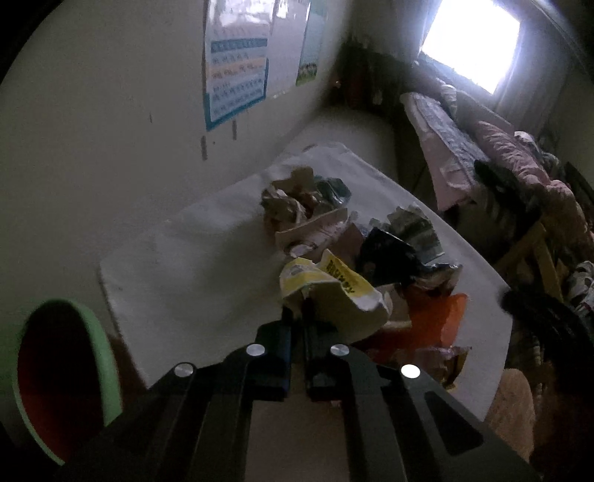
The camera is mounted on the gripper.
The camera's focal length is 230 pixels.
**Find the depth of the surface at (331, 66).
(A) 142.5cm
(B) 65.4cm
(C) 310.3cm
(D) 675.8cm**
(A)

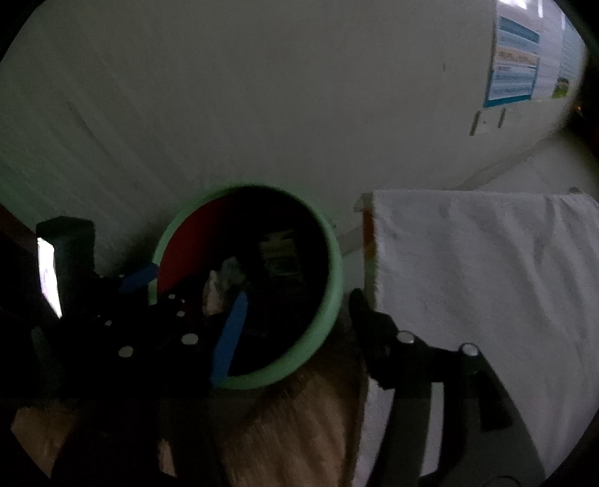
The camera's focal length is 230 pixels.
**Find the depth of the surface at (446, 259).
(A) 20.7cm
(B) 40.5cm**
(A)

